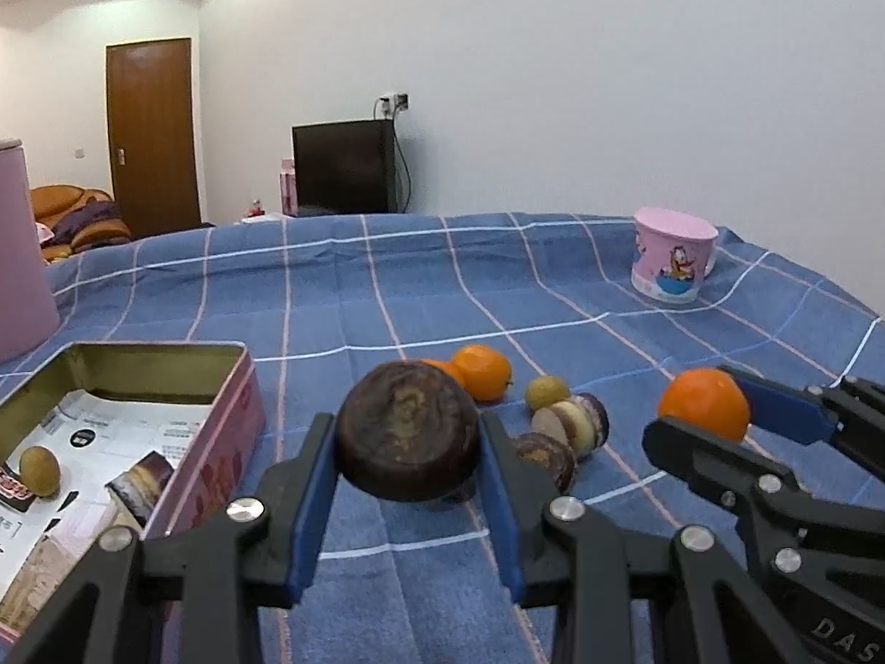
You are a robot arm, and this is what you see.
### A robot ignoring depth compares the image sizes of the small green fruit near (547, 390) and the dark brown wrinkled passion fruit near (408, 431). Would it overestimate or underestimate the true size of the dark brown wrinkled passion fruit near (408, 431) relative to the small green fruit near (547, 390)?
Overestimate

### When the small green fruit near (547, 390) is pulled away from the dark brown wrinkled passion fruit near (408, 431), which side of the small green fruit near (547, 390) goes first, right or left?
Right

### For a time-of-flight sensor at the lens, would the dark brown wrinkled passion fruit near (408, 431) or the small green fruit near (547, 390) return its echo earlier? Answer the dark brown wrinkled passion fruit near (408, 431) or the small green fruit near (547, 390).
The dark brown wrinkled passion fruit

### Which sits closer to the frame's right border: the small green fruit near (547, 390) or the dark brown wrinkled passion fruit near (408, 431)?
The small green fruit

